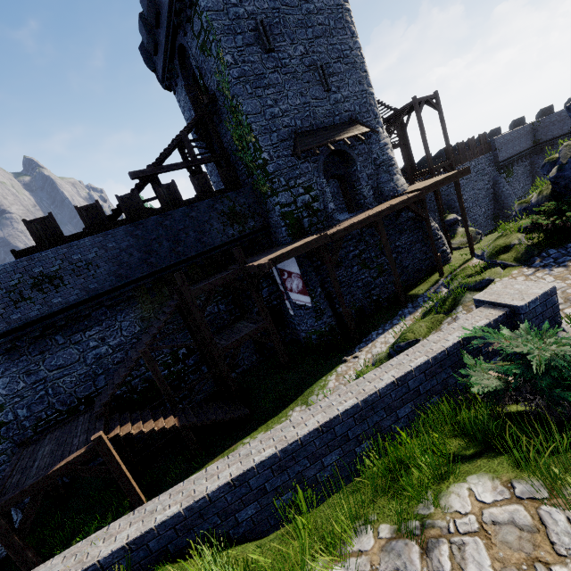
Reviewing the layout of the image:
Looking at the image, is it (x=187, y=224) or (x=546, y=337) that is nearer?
(x=546, y=337)

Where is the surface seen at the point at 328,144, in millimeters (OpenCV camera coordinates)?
(2527, -8206, 16672)

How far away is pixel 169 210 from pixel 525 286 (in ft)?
52.3

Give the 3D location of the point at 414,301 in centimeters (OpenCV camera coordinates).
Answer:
(777, 94, 1720)

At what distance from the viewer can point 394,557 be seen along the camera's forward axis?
2.61m

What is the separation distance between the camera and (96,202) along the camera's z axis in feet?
46.9

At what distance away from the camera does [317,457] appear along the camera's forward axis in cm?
453

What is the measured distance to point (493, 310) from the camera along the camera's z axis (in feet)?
18.4

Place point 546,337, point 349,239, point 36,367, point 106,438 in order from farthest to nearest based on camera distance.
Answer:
point 349,239, point 36,367, point 106,438, point 546,337

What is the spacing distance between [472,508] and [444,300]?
33.9ft

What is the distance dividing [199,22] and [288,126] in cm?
668

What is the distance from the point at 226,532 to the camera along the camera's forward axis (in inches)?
166

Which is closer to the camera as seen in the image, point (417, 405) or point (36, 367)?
point (417, 405)

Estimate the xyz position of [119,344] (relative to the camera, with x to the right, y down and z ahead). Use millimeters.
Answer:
(-8419, 3002, 14445)

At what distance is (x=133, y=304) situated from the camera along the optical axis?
14.6 m

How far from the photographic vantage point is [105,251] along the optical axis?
540 inches

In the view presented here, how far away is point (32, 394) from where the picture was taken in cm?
1273

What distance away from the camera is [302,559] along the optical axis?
10.0 ft

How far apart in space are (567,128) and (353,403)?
4680cm

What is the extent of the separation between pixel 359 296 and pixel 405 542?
15.5m

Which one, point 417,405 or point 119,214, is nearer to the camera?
point 417,405

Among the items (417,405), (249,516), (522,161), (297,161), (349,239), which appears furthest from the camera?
(522,161)

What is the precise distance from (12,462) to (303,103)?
21197 mm
